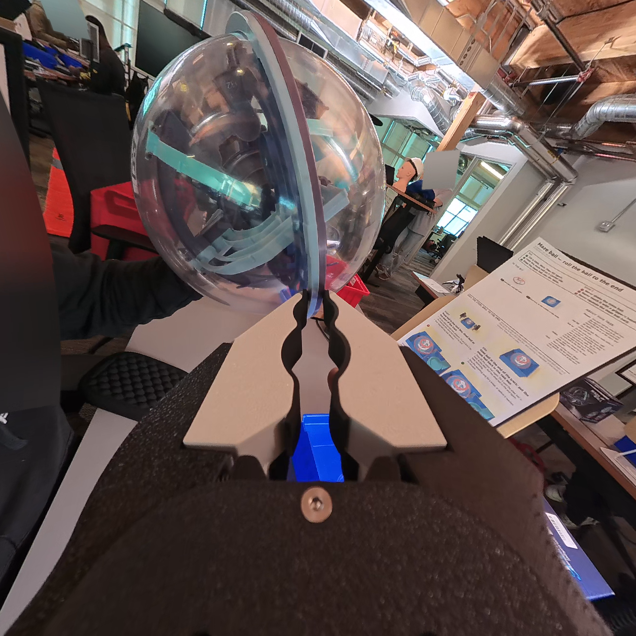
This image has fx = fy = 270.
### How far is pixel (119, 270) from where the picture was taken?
Approximately 15.3 inches.

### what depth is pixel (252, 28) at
Approximately 4.3 inches.

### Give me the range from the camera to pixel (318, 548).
Approximately 1.7 inches.

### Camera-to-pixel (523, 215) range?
Approximately 179.2 inches.

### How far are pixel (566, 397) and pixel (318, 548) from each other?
Approximately 77.5 inches.

